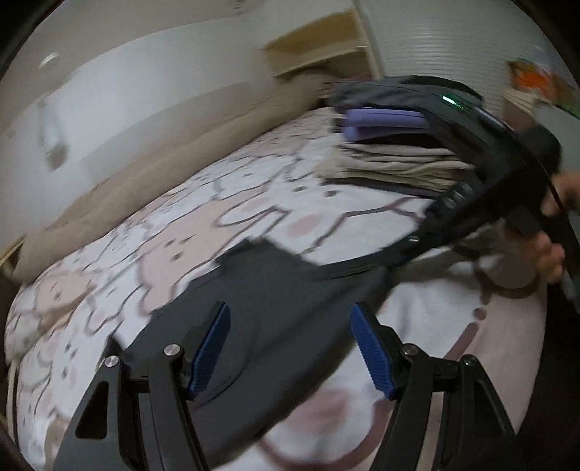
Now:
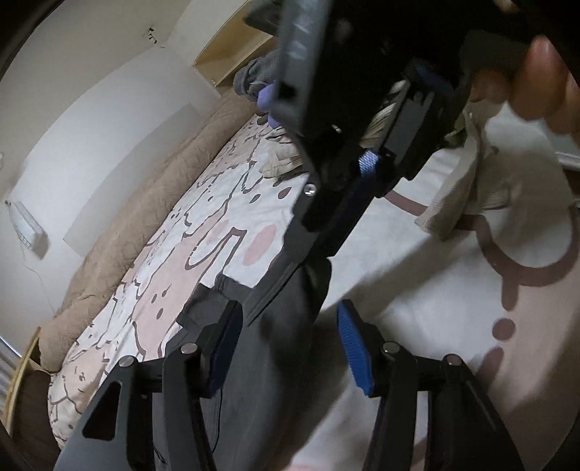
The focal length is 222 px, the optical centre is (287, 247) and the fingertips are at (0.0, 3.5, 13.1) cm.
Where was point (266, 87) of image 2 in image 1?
[358, 109]
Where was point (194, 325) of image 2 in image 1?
[233, 270]
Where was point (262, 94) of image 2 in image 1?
[353, 113]
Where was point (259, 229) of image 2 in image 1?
[304, 214]
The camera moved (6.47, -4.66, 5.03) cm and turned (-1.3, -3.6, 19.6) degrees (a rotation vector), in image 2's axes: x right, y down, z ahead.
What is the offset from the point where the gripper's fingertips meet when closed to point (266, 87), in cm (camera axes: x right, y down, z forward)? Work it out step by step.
In image 1: (358, 109)
Lens distortion: too large to triangulate
Estimated depth ≈ 19.8 cm
Right of the camera ≈ -2.4 cm
Down from the camera ≈ -17.8 cm
From the fingertips = (right, down, depth) - fingertips = (-2.4, -17.8, 19.8) - (0.0, 3.5, 13.1) = (-2.4, -21.3, 6.7) cm
Would closing now pinch that exact spot? no
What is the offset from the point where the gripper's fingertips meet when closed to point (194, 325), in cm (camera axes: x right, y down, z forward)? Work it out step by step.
In image 1: (233, 270)
Lens distortion: too large to triangulate
Estimated depth ≈ 22.7 cm
Right of the camera ≈ -10.7 cm
Down from the camera ≈ 8.9 cm
From the fingertips = (right, down, depth) - fingertips = (-10.7, 8.9, 22.7) - (0.0, 3.5, 13.1) = (-10.7, 5.4, 9.6) cm
Would closing now pinch that exact spot? no
